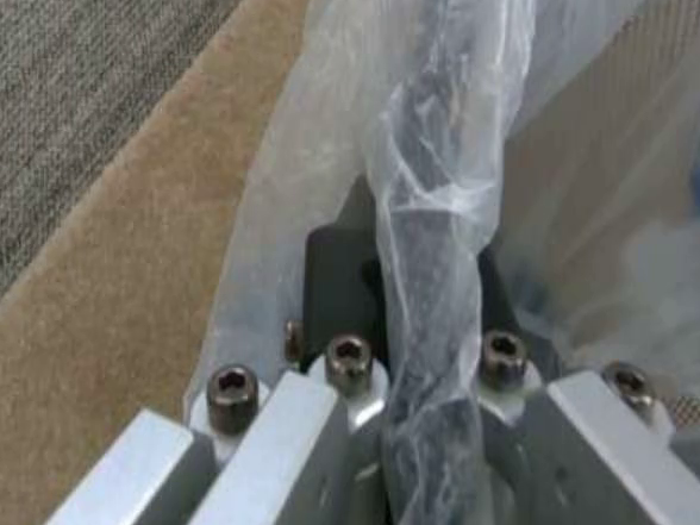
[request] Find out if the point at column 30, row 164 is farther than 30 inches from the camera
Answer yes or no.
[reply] No
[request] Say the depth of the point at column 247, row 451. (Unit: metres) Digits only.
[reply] 0.080
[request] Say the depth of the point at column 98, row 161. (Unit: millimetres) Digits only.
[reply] 390
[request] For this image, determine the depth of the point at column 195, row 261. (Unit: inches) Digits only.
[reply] 15.0
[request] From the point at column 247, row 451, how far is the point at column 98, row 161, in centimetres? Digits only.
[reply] 35.4
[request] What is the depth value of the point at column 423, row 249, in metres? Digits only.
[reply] 0.108
